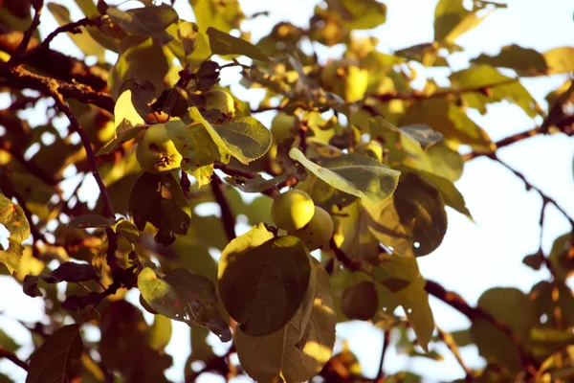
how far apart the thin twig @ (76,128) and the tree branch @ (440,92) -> The distance is about 430 mm.
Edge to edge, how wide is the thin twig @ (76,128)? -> 5 mm or so.
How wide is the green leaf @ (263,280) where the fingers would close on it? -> About 63 mm.
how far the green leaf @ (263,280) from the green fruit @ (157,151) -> Close to 101 mm.
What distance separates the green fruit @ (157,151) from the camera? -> I'd estimate 639 mm.
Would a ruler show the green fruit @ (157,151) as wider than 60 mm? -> No
